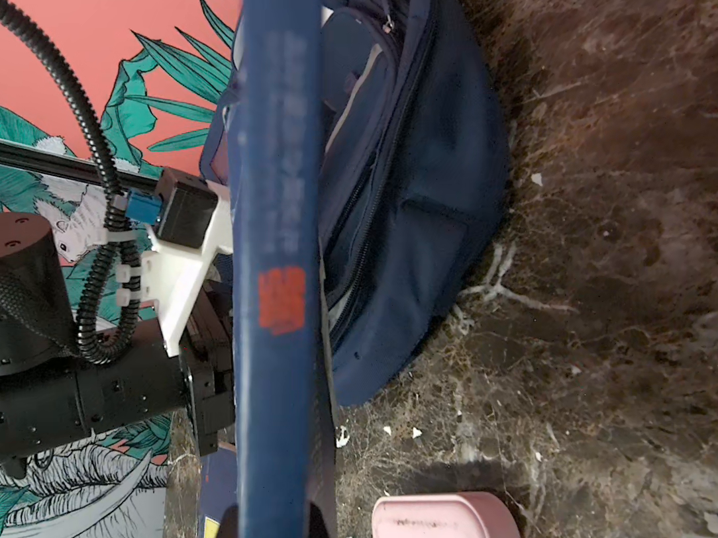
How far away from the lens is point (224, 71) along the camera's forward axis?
0.657m

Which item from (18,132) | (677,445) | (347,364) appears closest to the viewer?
(677,445)

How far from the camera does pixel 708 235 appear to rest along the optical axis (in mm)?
209

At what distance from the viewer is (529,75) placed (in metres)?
0.284

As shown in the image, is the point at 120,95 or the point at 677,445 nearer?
the point at 677,445

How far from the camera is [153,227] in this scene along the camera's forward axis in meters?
0.209

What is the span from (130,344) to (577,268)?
237 millimetres

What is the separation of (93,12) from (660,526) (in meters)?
0.703

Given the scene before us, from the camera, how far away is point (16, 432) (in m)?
0.200

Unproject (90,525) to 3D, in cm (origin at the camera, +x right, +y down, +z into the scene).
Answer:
(-46.8, 42.1, 69.5)

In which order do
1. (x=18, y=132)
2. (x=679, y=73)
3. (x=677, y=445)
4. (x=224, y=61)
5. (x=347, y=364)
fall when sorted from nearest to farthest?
(x=677, y=445), (x=679, y=73), (x=347, y=364), (x=224, y=61), (x=18, y=132)

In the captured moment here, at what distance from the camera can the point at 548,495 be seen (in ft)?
0.786

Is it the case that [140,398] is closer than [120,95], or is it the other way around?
[140,398]

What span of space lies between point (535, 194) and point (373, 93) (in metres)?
0.119

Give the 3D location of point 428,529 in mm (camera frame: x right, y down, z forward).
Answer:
(34, 131, 252)

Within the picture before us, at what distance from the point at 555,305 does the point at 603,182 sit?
0.059m

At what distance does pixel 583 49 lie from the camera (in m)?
0.260

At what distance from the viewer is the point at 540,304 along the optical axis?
0.257 m

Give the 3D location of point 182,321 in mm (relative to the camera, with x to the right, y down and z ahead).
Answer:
(-97, 27, 228)

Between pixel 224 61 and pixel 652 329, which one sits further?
pixel 224 61

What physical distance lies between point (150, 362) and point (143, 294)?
0.041 metres

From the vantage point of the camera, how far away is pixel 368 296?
279 mm

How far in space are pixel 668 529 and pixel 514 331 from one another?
0.097 m
